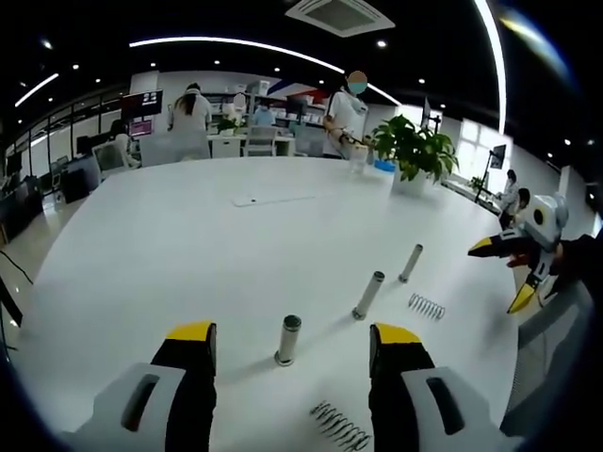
[request] How far is the spot at (357, 352) from the spot at (315, 372) in centimeters? Round it.
[reply] 5
[request] How far is the spot at (438, 99) from the spot at (315, 174) in centimeters? Round it.
[reply] 478
[request] How far is the spot at (221, 125) from the spot at (261, 389) in centimeters? Round it.
[reply] 358
[request] Is the spot at (357, 352) nearer than 20cm to the camera or not?
[reply] Yes
[request] Estimate the camera's range to the spot at (221, 125). In centimeters, please. Round it.
[reply] 284
[request] Tell me the distance between the camera and the spot at (315, 174). In centimeters, please. Round it.
[reply] 75
